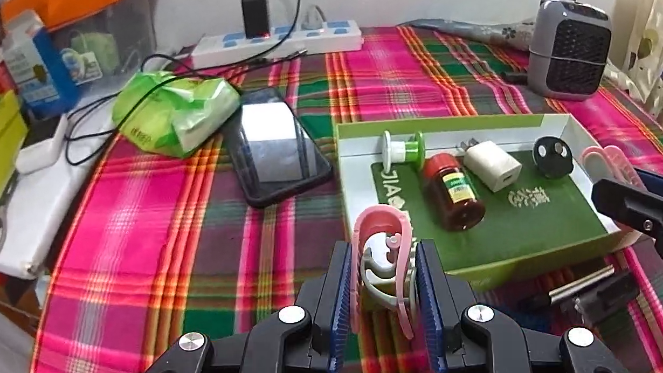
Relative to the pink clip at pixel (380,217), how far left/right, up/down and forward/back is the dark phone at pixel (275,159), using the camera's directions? 8.9 cm to the left; 2.5 cm up; 14.6 cm forward.
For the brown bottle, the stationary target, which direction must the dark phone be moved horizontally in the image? Right.
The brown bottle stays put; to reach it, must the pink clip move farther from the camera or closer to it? Farther.
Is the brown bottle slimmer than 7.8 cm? Yes.
